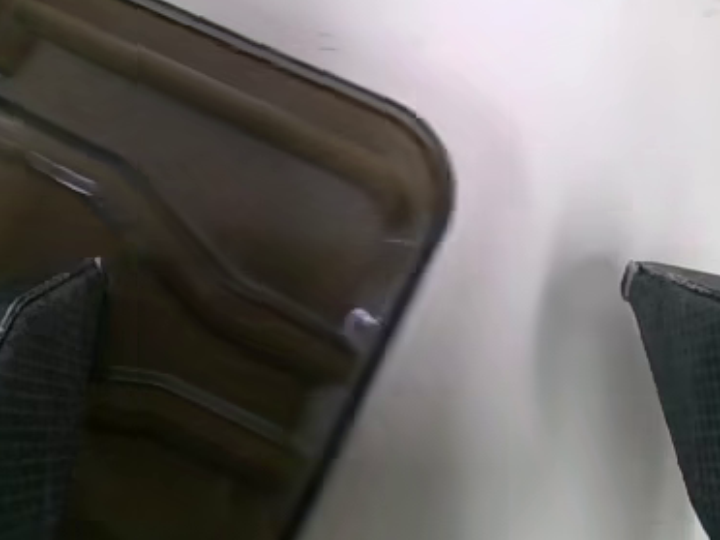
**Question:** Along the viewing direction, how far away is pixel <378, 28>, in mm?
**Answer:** 114 millimeters

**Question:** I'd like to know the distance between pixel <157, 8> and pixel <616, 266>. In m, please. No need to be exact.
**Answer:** 0.08 meters

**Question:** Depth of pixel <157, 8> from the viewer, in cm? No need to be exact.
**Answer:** 11 centimeters

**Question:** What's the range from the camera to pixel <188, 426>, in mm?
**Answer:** 93 millimeters

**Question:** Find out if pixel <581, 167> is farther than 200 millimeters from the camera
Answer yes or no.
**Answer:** no

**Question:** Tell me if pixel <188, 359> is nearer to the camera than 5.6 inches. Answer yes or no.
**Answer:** yes

